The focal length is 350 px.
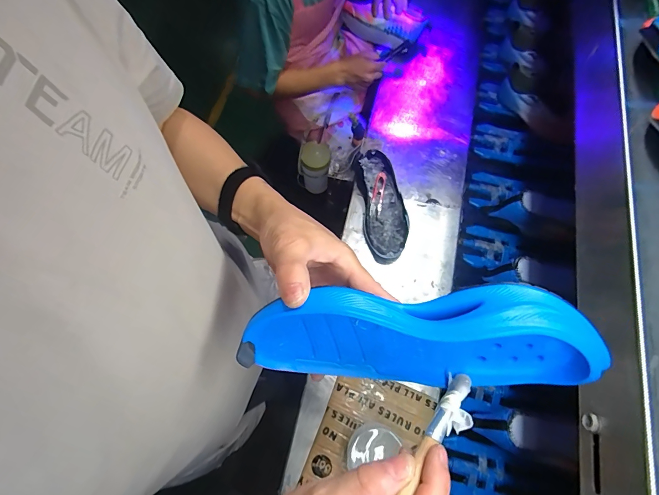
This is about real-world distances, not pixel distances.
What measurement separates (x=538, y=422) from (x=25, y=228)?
705 mm

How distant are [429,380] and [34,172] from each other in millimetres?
295

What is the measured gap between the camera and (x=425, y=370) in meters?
0.275

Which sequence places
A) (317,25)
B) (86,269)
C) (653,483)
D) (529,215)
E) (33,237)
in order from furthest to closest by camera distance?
(317,25)
(529,215)
(653,483)
(86,269)
(33,237)

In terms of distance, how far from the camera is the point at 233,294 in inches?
13.90

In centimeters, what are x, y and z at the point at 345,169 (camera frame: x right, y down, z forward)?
(3.9, -19.3, 85.9)

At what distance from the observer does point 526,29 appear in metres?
0.876

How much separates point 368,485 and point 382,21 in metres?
0.991

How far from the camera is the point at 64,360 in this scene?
20.3 cm

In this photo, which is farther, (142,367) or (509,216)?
(509,216)

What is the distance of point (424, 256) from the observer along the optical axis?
0.715 m

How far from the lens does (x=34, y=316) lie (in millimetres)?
186

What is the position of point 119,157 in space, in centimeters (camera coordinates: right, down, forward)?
(-14.7, -6.3, 24.3)

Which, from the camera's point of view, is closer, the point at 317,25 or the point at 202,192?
the point at 202,192

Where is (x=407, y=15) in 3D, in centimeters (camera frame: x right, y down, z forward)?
(19.9, -58.7, 87.8)

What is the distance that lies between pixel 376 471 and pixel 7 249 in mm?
234

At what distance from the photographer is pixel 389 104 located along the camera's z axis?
0.866 meters

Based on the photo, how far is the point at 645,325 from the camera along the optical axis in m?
0.281

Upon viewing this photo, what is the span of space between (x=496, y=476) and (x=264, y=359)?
57.6 cm

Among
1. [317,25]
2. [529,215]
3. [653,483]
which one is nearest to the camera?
[653,483]

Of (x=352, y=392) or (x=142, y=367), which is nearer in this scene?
(x=142, y=367)

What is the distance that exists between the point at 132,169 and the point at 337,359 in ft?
0.722

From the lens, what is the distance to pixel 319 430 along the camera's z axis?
603mm
